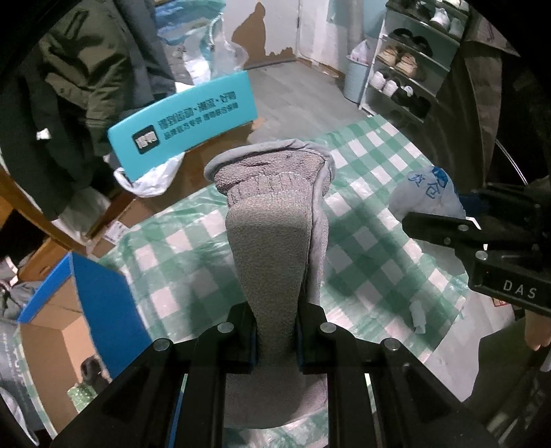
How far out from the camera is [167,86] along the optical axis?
1.073ft

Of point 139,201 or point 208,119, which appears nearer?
point 208,119

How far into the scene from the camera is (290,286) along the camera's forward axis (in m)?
0.091

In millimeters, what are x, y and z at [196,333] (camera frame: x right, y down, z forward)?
(-94, 123, 224)

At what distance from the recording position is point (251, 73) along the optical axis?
1223 mm

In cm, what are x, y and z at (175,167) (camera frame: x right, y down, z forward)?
(-21.9, -14.3, 41.4)

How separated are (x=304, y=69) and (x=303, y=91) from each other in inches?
17.17

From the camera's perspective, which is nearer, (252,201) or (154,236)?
(252,201)

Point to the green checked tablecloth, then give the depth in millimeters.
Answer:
[372,247], 296 millimeters

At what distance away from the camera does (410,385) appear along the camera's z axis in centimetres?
4.5

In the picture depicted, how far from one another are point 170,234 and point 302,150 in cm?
23.3

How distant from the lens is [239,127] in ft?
1.632

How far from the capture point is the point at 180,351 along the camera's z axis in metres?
0.067

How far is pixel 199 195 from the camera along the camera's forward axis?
11.61 inches

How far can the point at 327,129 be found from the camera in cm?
93.5

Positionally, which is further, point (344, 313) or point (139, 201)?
point (139, 201)

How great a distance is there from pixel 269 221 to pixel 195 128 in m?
0.414

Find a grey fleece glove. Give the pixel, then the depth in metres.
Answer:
(276, 220), 0.100 metres

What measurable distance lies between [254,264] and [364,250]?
9.74 inches

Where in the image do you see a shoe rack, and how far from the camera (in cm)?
[410,75], 63.1 cm
